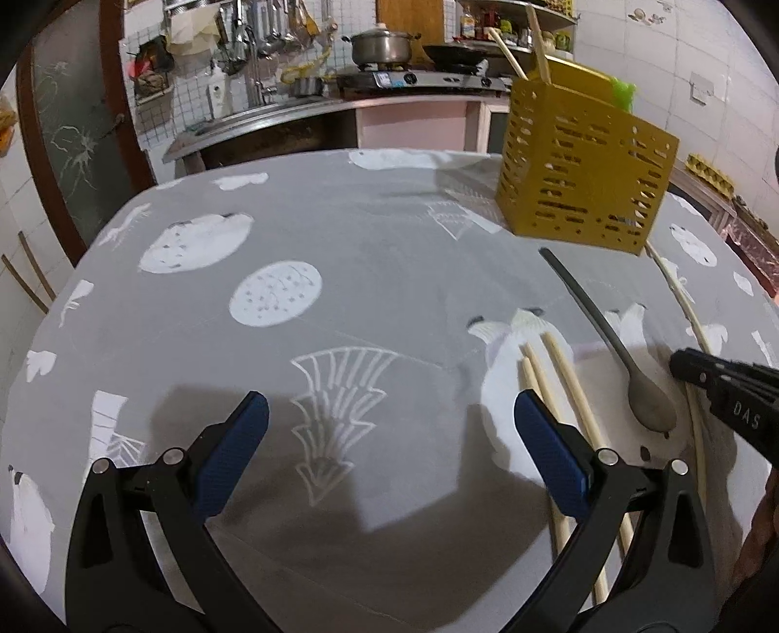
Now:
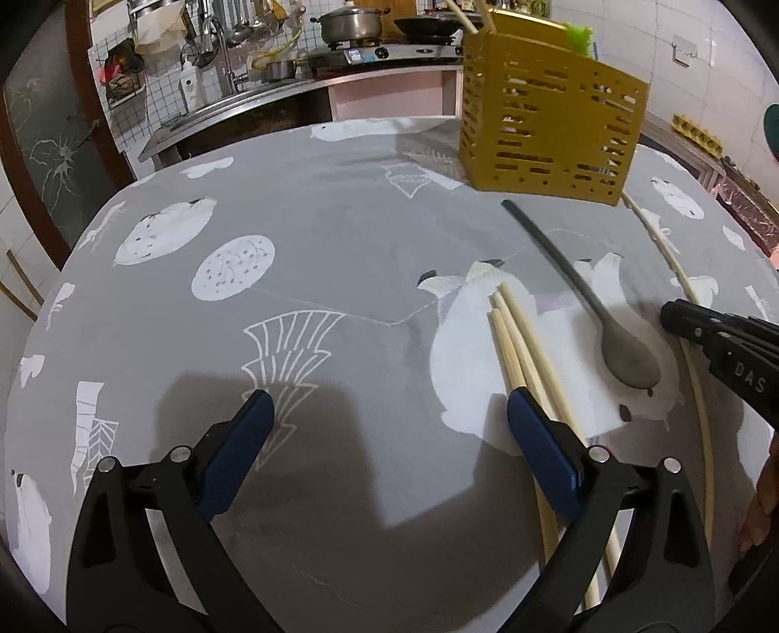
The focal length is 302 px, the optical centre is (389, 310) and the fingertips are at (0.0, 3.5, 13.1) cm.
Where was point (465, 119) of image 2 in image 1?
[507, 162]
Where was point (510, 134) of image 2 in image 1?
[552, 183]
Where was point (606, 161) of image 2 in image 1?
[635, 213]
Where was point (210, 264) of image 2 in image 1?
[249, 286]
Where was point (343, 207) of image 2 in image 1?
[387, 243]
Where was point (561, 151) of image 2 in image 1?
[596, 202]
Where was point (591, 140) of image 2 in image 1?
[624, 193]
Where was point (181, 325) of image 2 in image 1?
[218, 348]
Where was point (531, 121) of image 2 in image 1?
[573, 172]
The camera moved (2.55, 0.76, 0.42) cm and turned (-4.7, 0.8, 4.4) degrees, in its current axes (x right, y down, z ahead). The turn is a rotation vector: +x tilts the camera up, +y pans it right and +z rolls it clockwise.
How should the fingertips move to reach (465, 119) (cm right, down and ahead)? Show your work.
In image 1: (507, 162)
Lens distortion: too large to triangulate
Estimated depth ≈ 21.9 cm
Right of the camera ≈ 6.7 cm
Down from the camera ≈ -16.7 cm
From the fingertips = (right, down, depth) − fingertips = (6.7, -16.7, 21.9) − (0.0, 3.5, 13.1) = (6.7, -20.2, 8.8) cm
If I closed now, would that point be between the fingertips? no
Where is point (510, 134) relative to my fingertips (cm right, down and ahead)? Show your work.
In image 1: (552, 183)
Lens distortion: too large to triangulate
Estimated depth ≈ 18.2 cm
Right of the camera ≈ 8.9 cm
Down from the camera ≈ -13.0 cm
From the fingertips = (right, down, depth) − fingertips = (8.9, -13.0, 18.2) − (0.0, 3.5, 13.1) = (8.9, -16.5, 5.1) cm
If I closed now, would that point be between the fingertips? no
